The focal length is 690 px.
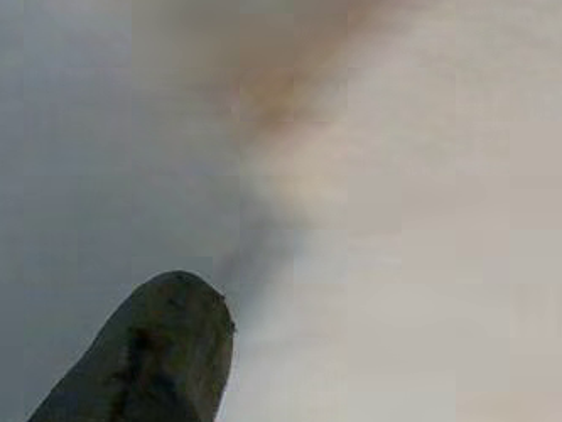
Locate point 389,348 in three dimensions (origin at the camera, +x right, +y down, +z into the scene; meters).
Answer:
(0.058, 0.074, 0.362)

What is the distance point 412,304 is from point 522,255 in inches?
3.08

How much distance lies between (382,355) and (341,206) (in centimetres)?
16.8

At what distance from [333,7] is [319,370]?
0.597m

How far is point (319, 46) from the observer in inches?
32.14

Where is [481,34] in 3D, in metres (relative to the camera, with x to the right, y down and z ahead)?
(0.233, -0.205, 0.792)

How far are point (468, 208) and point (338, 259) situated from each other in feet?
0.326

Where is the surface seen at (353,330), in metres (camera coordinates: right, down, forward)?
(0.041, 0.068, 0.383)

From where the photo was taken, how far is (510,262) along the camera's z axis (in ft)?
1.323

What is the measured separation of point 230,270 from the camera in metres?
0.403

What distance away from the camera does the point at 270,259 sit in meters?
0.466

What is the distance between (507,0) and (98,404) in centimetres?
88.3

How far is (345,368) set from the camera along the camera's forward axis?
0.357 m

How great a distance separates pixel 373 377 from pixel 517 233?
150 mm

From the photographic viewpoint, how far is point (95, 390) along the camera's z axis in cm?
7.0

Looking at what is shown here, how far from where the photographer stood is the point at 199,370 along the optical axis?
0.085 metres

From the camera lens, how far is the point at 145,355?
0.250 feet

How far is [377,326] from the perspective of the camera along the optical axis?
0.380 m
